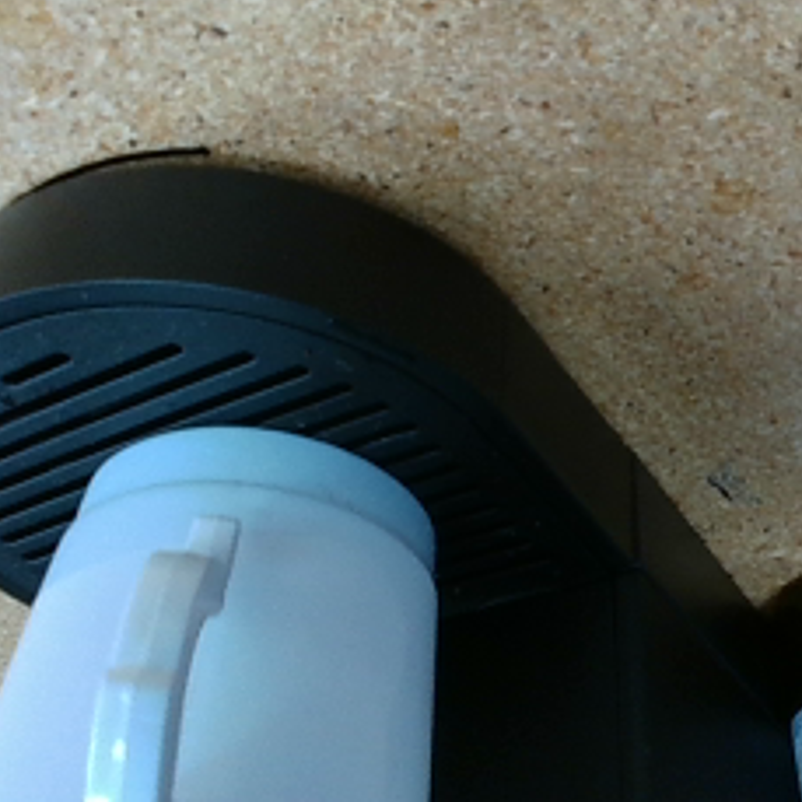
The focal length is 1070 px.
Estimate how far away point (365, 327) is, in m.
0.156
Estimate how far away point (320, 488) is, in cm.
17.0
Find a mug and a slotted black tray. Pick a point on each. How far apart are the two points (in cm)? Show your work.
Mug: at (218, 646), depth ≈ 15.0 cm
Slotted black tray: at (236, 365), depth ≈ 16.1 cm
Gap across the image ≈ 3.9 cm
Depth gap = 16.1 - 15.0 = 1.1 cm
Total distance = √(gap across the image² + depth gap²) = √(3.9² + 1.1²) = 4.1 cm
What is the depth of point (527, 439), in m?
0.172
